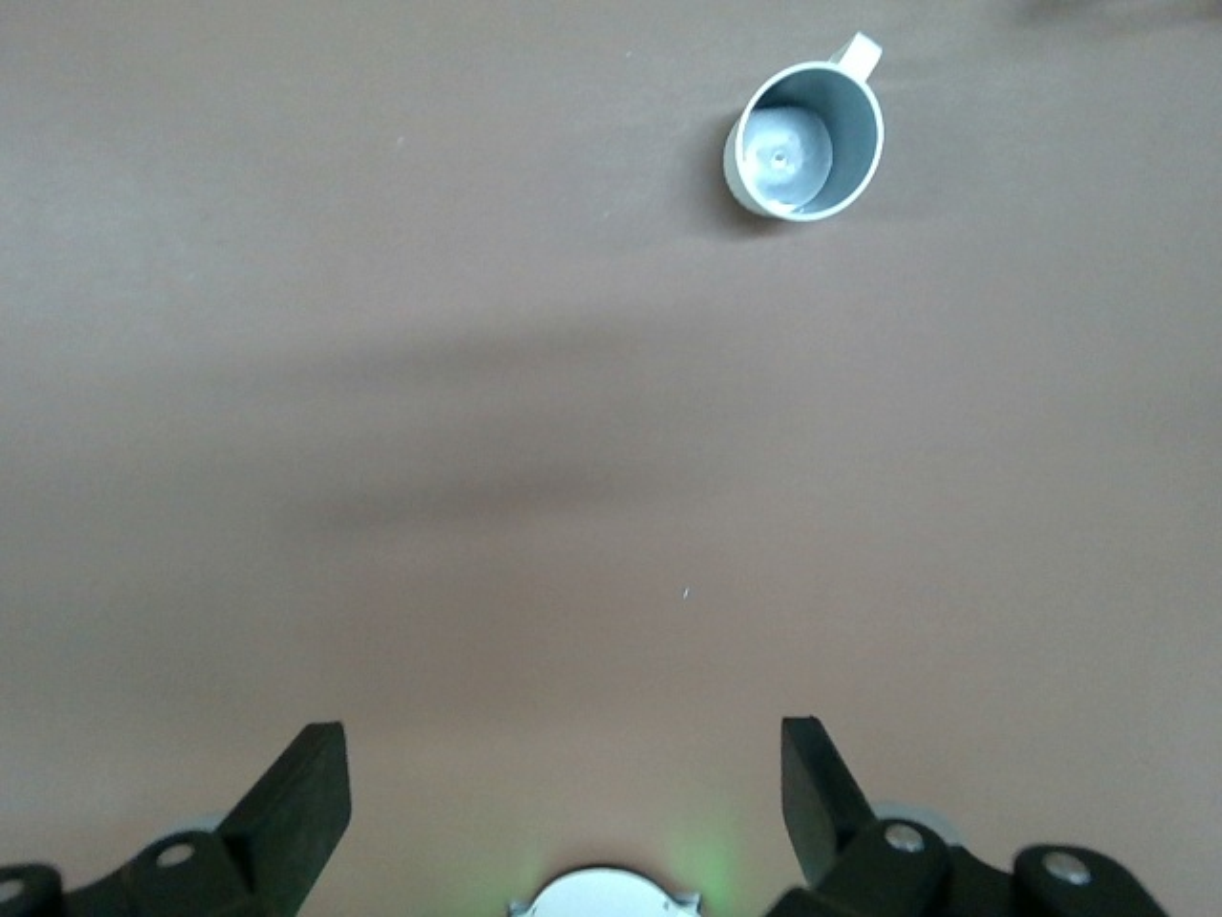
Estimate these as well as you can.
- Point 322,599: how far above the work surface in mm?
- 0 millimetres.
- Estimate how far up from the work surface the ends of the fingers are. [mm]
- 412 millimetres.
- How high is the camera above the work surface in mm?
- 551 millimetres.
